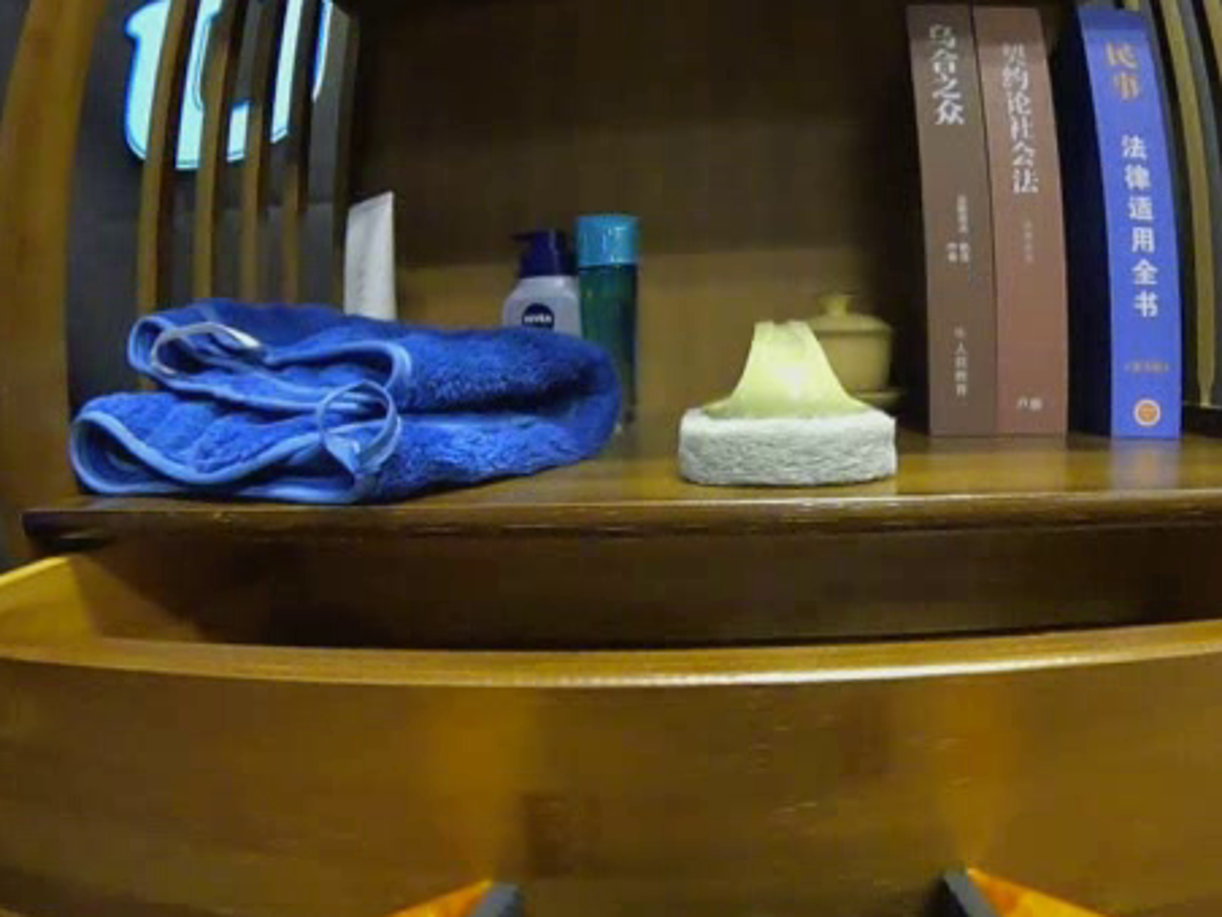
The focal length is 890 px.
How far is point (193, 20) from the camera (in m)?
0.308
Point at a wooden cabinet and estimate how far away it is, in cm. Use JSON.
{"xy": [44, 196], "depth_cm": 23.7}
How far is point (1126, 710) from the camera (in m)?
0.135
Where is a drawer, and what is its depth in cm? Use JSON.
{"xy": [736, 777], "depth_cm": 13.5}
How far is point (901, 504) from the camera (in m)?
0.256
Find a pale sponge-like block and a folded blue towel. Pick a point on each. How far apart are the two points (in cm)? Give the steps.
Pale sponge-like block: at (790, 417), depth ≈ 27.9 cm
Folded blue towel: at (344, 407), depth ≈ 27.6 cm
Offset in the image plane ≈ 14.9 cm
Depth offset = 27.9 - 27.6 = 0.3 cm
Distance = sqrt(offset in the image plane^2 + depth offset^2) = sqrt(14.9^2 + 0.3^2) = 14.9 cm
